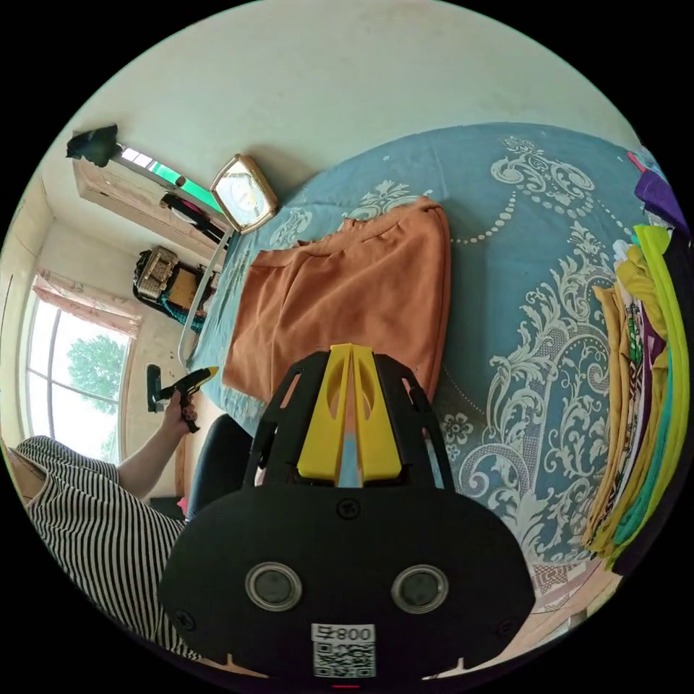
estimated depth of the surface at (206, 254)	160.2 centimeters
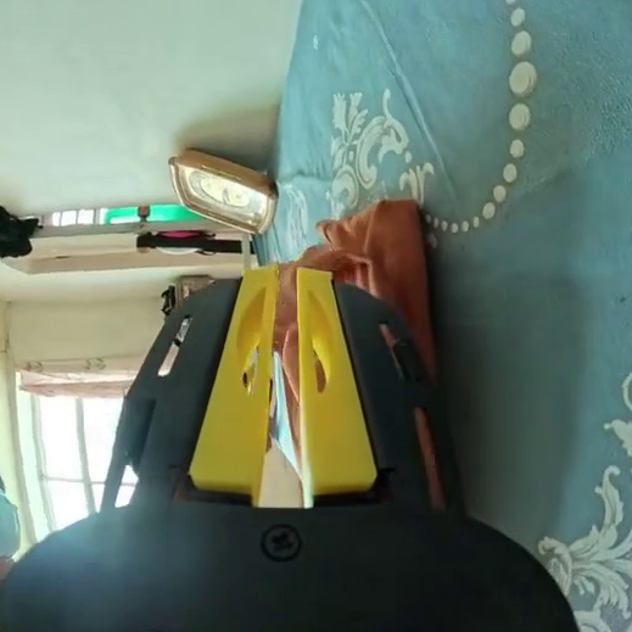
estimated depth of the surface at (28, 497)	274.6 centimeters
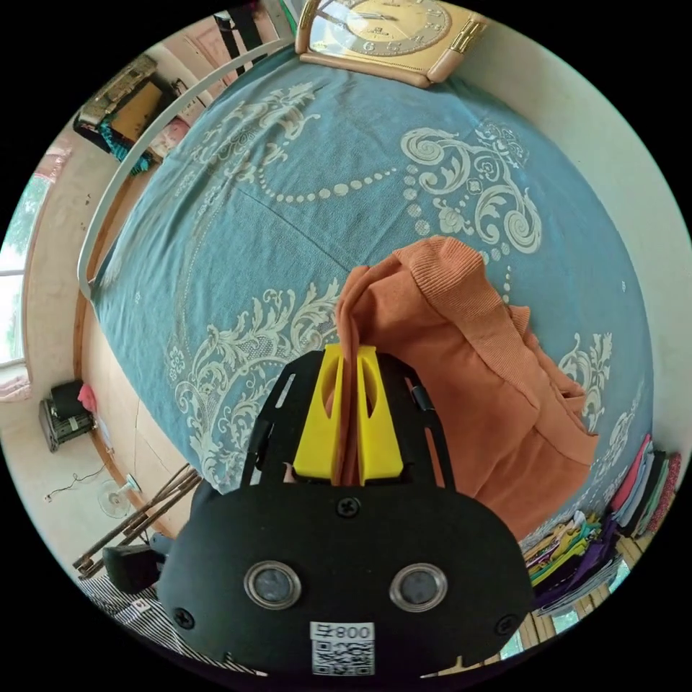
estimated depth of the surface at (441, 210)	18.9 centimeters
